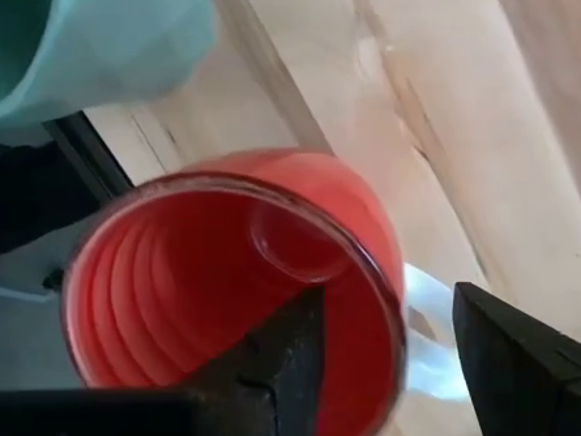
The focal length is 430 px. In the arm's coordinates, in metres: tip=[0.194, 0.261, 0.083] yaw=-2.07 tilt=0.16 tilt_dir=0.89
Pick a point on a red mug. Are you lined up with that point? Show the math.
Red mug: at (167, 235)
Where the gripper would land: (395, 302)
Error right in the picture ≈ -0.069 m
Error up in the picture ≈ 0.010 m
Picture right, in the arm's axes = (cos(yaw), sin(yaw)) = (cos(-2.07), sin(-2.07)) = (-0.479, -0.878)
Picture up, in the arm's axes = (-sin(yaw), cos(yaw)) = (0.878, -0.479)
Move = error right * picture right + error up * picture up = -0.069 * (-0.479, -0.878) + 0.010 * (0.878, -0.479) = (0.042, 0.056) m
Target = tip + move = (0.194, 0.261) + (0.042, 0.056) = (0.236, 0.317) m
Distance to move = sqrt(0.042^2 + 0.056^2) = 0.070 m
Lined up (within 0.02 m)? 0.070 >= 0.02, so no
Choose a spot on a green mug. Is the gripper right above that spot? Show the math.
Green mug: at (39, 56)
Where the gripper would land: (395, 302)
Error right in the picture ≈ -0.080 m
Error up in the picture ≈ 0.059 m
Picture right, in the arm's axes = (cos(yaw), sin(yaw)) = (cos(-2.07), sin(-2.07)) = (-0.479, -0.878)
Picture up, in the arm's axes = (-sin(yaw), cos(yaw)) = (0.878, -0.479)
Move = error right * picture right + error up * picture up = -0.080 * (-0.479, -0.878) + 0.059 * (0.878, -0.479) = (0.090, 0.042) m
Target = tip + move = (0.194, 0.261) + (0.090, 0.042) = (0.284, 0.303) m
Distance to move = sqrt(0.090^2 + 0.042^2) = 0.099 m
Lined up (within 0.02 m)? 0.099 >= 0.02, so no
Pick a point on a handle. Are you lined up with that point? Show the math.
Handle: at (434, 366)
Where the gripper would land: (395, 302)
Error right in the picture ≈ 0.011 m
Error up in the picture ≈ -0.025 m
Picture right, in the arm's axes = (cos(yaw), sin(yaw)) = (cos(-2.07), sin(-2.07)) = (-0.479, -0.878)
Picture up, in the arm's axes = (-sin(yaw), cos(yaw)) = (0.878, -0.479)
Move = error right * picture right + error up * picture up = 0.011 * (-0.479, -0.878) + (-0.025) * (0.878, -0.479) = (-0.027, 0.002) m
Target = tip + move = (0.194, 0.261) + (-0.027, 0.002) = (0.167, 0.263) m
Distance to move = sqrt((-0.027)^2 + 0.002^2) = 0.027 m
Lined up (within 0.02 m)? 0.027 >= 0.02, so no
